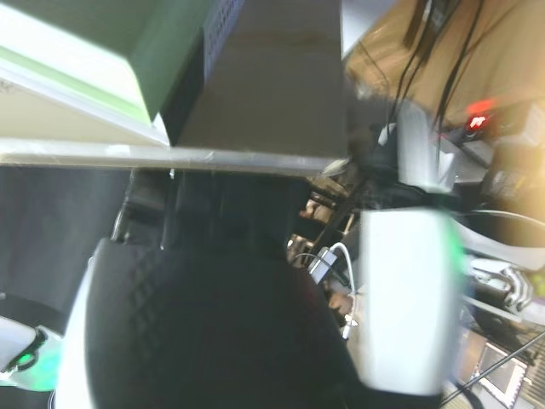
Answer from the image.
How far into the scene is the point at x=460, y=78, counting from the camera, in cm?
It's about 44.4 centimeters away.
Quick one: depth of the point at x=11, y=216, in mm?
I'd say 555 millimeters.
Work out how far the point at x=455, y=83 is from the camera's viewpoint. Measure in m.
The point at x=455, y=83 sits about 0.449 meters away.
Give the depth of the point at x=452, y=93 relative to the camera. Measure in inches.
It's roughly 17.8 inches from the lens.
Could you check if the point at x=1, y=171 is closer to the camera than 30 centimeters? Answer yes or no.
No
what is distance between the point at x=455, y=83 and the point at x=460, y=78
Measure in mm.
It comes to 10 millimeters.
